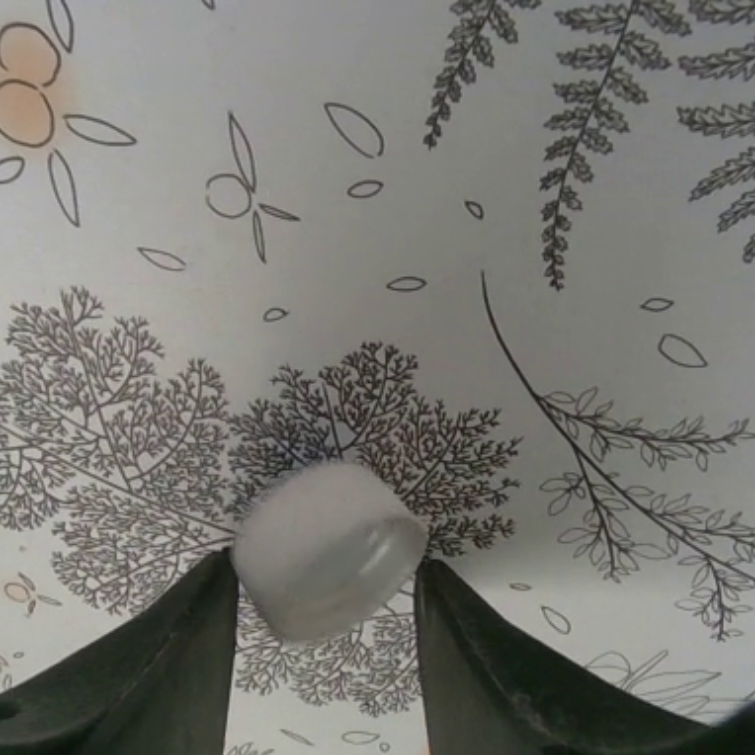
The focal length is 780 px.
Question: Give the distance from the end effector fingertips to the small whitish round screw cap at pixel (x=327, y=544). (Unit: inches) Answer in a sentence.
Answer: The small whitish round screw cap at pixel (x=327, y=544) is located 0.8 inches from the end effector's fingertips.

